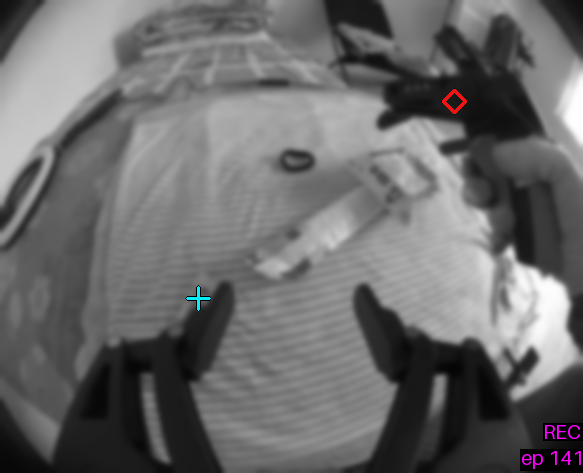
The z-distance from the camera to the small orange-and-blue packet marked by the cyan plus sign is 16.0 centimetres.
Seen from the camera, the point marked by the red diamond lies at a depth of 11.2 centimetres.
